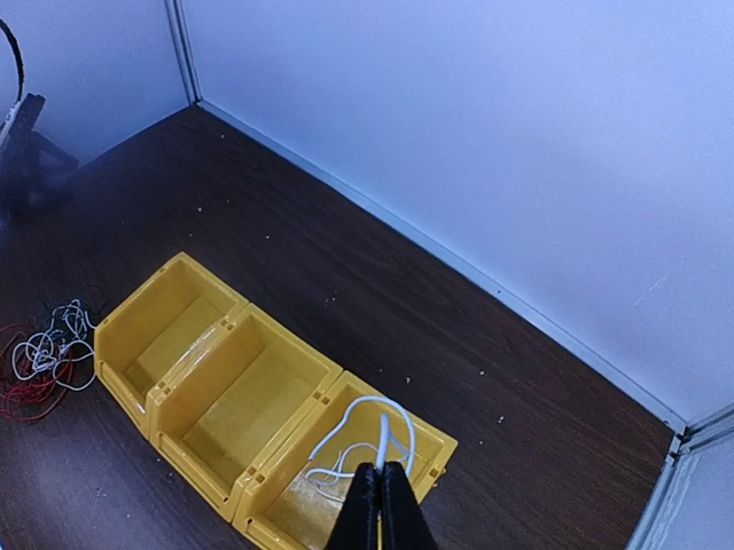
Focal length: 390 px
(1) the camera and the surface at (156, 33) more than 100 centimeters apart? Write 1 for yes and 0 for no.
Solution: 0
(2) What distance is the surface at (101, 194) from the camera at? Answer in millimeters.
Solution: about 597 millimeters
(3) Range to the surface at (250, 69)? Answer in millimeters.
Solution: about 618 millimeters
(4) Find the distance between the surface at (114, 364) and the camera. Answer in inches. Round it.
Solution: about 15 inches
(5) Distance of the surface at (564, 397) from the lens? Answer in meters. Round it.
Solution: about 0.40 meters
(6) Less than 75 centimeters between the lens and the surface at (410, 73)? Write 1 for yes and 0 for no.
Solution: 1
